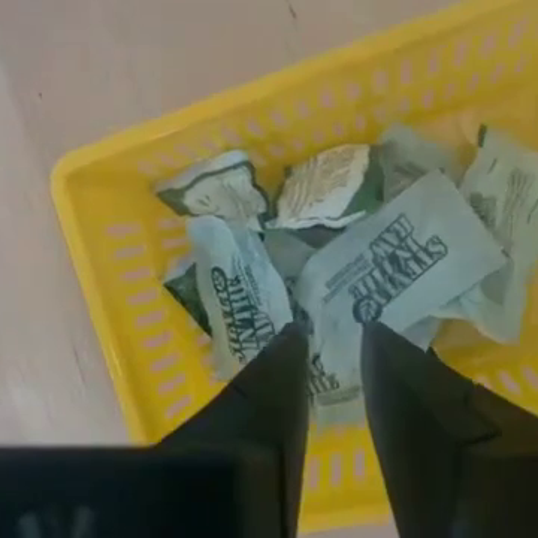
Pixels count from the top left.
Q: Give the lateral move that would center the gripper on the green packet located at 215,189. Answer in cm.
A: left 3.0
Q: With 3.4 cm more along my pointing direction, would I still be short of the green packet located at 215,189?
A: yes
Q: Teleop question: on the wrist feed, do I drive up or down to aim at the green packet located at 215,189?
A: up
